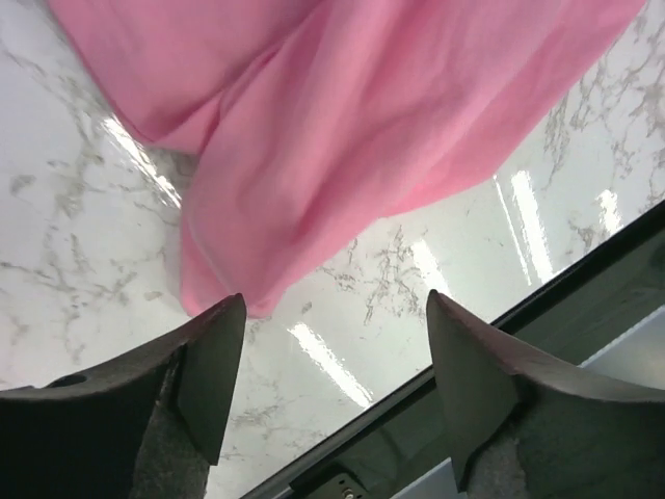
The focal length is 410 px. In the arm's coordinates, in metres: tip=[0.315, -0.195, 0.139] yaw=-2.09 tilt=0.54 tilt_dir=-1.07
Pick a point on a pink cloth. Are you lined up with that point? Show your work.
Pink cloth: pixel (334, 114)
Where the gripper would land: (299, 242)
Gap right in the image: about 0.024 m
Gap up in the image: about 0.056 m
Image right, in the arm's axes = (cos(yaw), sin(yaw)) = (cos(-2.09), sin(-2.09)) = (-0.496, -0.868)
Image up, in the arm's axes = (-sin(yaw), cos(yaw)) = (0.868, -0.496)
Move = gap right * image right + gap up * image up = 0.024 * (-0.496, -0.868) + 0.056 * (0.868, -0.496) = (0.037, -0.049) m
Goal = tip + move = (0.315, -0.195) + (0.037, -0.049) = (0.352, -0.244) m
Length of the move = sqrt(0.037^2 + (-0.049)^2) = 0.061 m
Lined up (within 0.02 m)? 0.061 >= 0.02, so no
